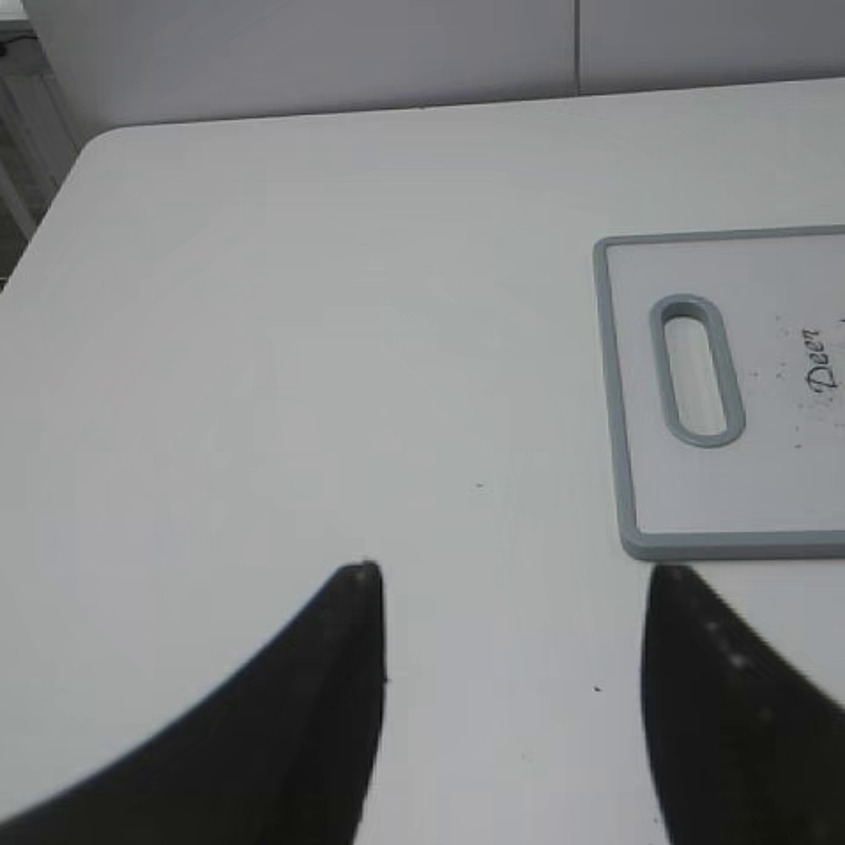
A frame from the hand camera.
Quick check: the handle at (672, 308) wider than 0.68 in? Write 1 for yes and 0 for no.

1

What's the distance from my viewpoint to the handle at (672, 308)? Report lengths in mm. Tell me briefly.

The handle at (672, 308) sits 498 mm from the camera.

